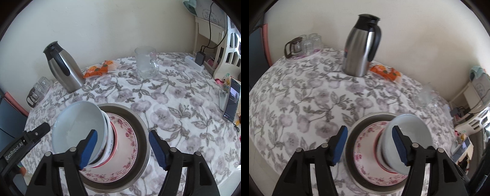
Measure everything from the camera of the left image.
[request] Find the distance between the desk at pixel 173,105 and the metal pan at pixel 139,119. Answer in inches. A rough figure will do.
[reply] About 6 inches, straight-line.
[request] The spot at pixel 161,49 is how far from the camera? Answer in inches. A rough figure will do.
[reply] That's 19 inches.
[request] What's the camera's distance to the pale blue bowl at pixel 78,125? Answer in inches. A rough figure will do.
[reply] The depth is 6 inches.
[request] From the camera, how far is the desk at pixel 173,105? Answer in inches. A rough figure will do.
[reply] 11 inches or so.
[request] depth of the spot at pixel 133,94 relative to the spot at pixel 164,138, how much more
Answer in inches. A rough figure will do.
[reply] The spot at pixel 133,94 is farther by 4 inches.
[request] Please tell me whether the spot at pixel 48,110 or the spot at pixel 152,163 is farther from the camera.
[reply] I think the spot at pixel 48,110.
[request] How far does the camera sit from the spot at pixel 169,149? Answer in inches. A rough figure will do.
[reply] I'd say 3 inches.
